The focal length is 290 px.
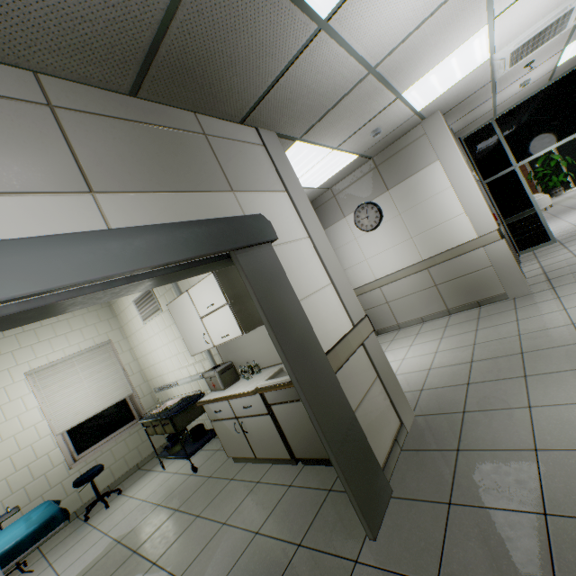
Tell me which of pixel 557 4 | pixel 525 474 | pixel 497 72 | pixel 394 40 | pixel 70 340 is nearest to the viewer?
pixel 525 474

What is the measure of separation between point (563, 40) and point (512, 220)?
3.73 meters

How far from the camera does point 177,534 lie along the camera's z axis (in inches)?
116

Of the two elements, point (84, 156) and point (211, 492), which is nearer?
point (84, 156)

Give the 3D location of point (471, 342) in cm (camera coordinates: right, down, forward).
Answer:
(250, 74, 394)

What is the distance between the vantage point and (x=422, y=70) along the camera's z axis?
10.6 ft

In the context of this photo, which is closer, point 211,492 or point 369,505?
point 369,505

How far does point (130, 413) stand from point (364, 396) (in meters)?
5.14

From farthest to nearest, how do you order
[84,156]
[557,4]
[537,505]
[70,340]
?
[70,340] > [557,4] > [537,505] > [84,156]

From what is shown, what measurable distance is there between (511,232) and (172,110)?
26.8ft

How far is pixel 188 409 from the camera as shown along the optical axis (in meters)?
4.30

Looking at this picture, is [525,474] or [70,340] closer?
[525,474]

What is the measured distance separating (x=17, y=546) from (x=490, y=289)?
6540 mm

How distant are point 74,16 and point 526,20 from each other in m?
4.54

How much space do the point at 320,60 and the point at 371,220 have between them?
3.67 metres

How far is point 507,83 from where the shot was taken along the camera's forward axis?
4973 millimetres

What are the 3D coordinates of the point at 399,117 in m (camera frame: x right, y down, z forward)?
(1.62, -2.48, 4.20)

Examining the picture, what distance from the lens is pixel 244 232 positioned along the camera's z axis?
1.98 meters

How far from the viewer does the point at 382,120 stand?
402 centimetres

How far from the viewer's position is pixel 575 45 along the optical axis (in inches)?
188

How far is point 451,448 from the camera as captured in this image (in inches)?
91.7

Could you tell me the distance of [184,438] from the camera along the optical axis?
479 centimetres

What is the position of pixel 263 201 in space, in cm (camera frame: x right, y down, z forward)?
(-21, -75, 249)
